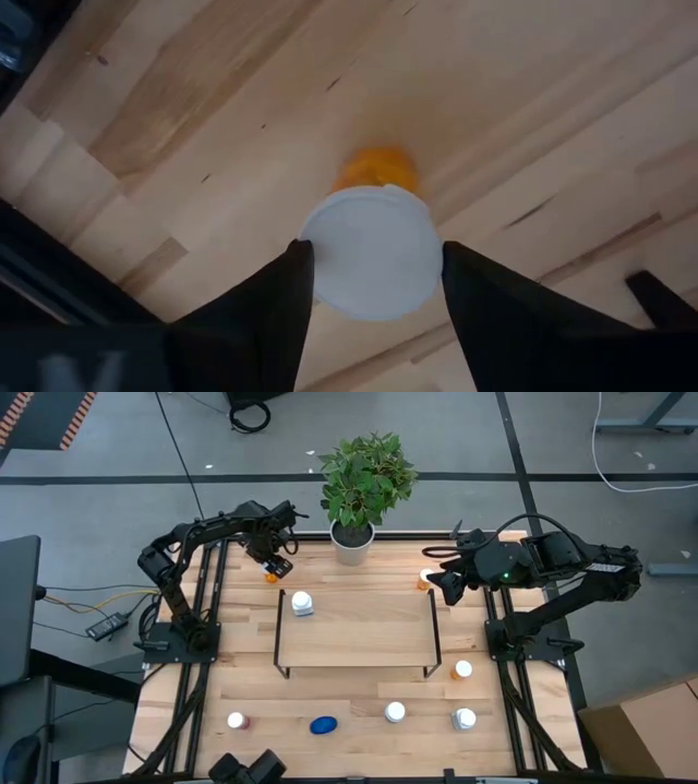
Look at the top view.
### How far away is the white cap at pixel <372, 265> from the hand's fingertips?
0.7 centimeters.

